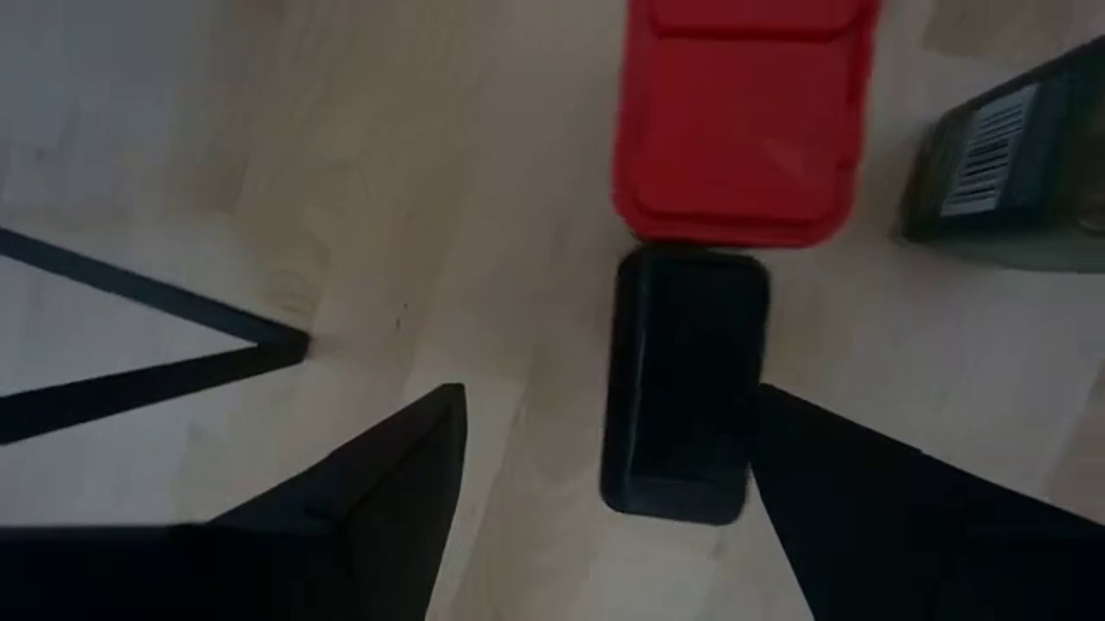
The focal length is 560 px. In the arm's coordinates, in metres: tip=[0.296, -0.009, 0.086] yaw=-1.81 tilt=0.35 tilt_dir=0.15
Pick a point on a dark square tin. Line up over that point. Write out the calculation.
Dark square tin: pixel (681, 388)
Going straight down, the gripper lands at: (609, 405)
Gap right in the picture ≈ 0.015 m
Gap up in the picture ≈ 0.004 m
Picture right, in the arm's axes = (cos(yaw), sin(yaw)) = (cos(-1.81), sin(-1.81)) = (-0.237, -0.972)
Picture up, in the arm's axes = (-sin(yaw), cos(yaw)) = (0.972, -0.237)
Move = gap right × picture right + gap up × picture up = 0.015 × (-0.237, -0.972) + 0.004 × (0.972, -0.237) = (0.000, -0.016) m
New position = tip + move = (0.296, -0.009) + (0.000, -0.016) = (0.296, -0.025) m
Distance to move = √(0.000² + (-0.016)²) = 0.016 m
Lined up before the move (within 0.02 m)? 0.016 < 0.02, so yes
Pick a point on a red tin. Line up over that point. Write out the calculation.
Red tin: pixel (743, 112)
Going straight down, the gripper lands at: (609, 405)
Gap right in the picture ≈ 0.026 m
Gap up in the picture ≈ 0.058 m
Picture right, in the arm's axes = (cos(yaw), sin(yaw)) = (cos(-1.81), sin(-1.81)) = (-0.237, -0.972)
Picture up, in the arm's axes = (-sin(yaw), cos(yaw)) = (0.972, -0.237)
Move = gap right × picture right + gap up × picture up = 0.026 × (-0.237, -0.972) + 0.058 × (0.972, -0.237) = (0.050, -0.039) m
New position = tip + move = (0.296, -0.009) + (0.050, -0.039) = (0.346, -0.048) m
Distance to move = √(0.050² + (-0.039)²) = 0.063 m
Lined up before the move (within 0.02 m)? 0.063 ≥ 0.02, so no
